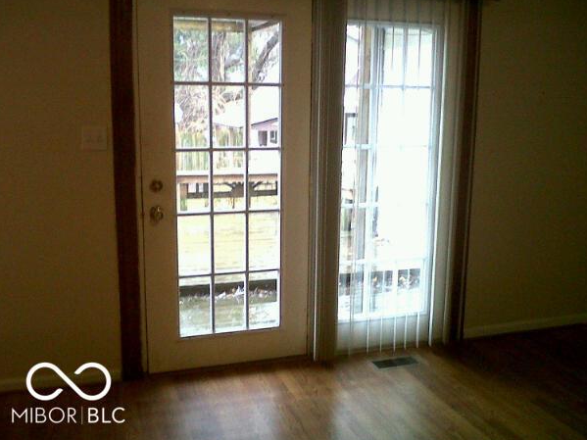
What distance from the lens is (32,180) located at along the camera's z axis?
2.74m

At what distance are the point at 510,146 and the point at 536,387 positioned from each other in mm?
1415

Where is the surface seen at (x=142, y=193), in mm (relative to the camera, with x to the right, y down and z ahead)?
(-748, -131, 2909)

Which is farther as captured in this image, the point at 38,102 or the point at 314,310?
the point at 314,310

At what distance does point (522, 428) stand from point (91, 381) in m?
2.07

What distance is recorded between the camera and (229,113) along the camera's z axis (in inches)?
116

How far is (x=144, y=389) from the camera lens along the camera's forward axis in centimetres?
293

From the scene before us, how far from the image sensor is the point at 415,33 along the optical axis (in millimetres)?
3182

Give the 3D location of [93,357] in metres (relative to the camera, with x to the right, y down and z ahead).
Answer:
(-1.01, 0.69, 2.96)

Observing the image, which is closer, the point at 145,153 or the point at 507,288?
the point at 145,153

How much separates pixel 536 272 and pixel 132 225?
2551 mm

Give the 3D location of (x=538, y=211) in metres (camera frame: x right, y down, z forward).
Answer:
(1.55, -0.06, 3.72)

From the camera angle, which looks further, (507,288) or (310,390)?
(507,288)

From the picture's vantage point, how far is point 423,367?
127 inches

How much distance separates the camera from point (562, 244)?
3.84 m

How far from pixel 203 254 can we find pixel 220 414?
2.65ft

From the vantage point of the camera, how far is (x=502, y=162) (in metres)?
3.55

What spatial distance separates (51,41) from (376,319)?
2.24 m

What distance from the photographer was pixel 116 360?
3001 millimetres

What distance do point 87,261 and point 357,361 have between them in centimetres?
155

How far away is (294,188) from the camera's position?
3.15 metres
